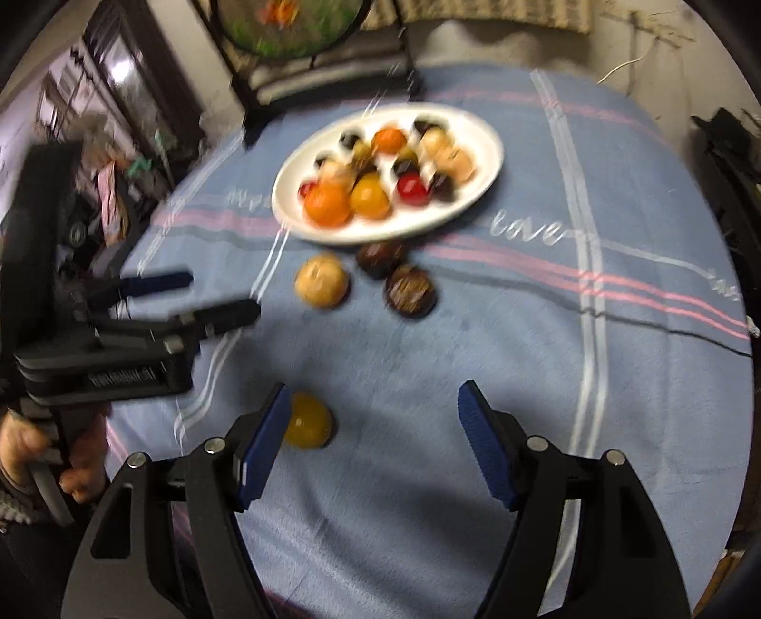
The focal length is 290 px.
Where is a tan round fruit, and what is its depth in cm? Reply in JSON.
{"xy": [321, 284], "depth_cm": 22.9}
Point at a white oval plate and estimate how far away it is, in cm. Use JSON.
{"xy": [469, 132], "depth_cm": 28.7}
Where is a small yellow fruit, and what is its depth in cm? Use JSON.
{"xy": [310, 426], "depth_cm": 17.5}
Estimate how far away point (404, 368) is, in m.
0.206
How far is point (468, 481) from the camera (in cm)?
15.5
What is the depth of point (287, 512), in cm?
16.8
